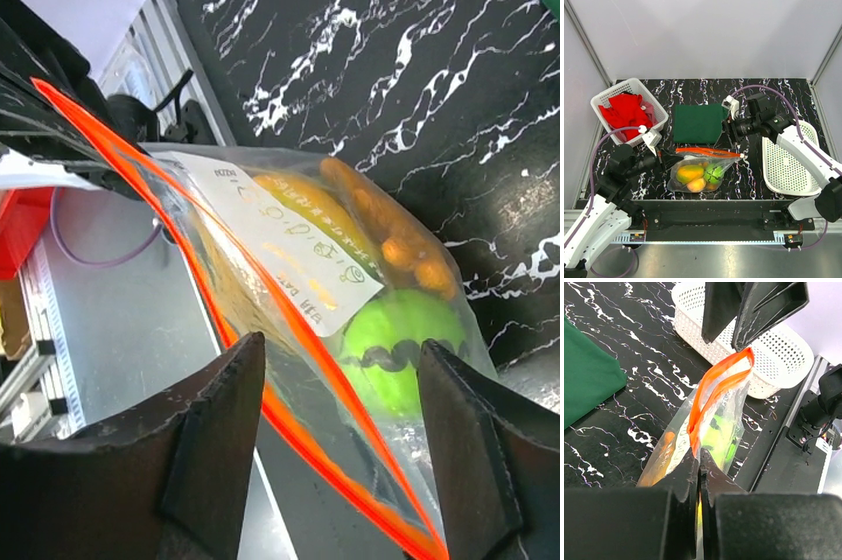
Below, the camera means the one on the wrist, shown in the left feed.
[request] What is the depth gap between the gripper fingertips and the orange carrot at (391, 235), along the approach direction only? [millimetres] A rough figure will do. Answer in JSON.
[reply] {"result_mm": 124}
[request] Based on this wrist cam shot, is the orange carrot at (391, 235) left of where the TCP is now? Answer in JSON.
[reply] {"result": false}
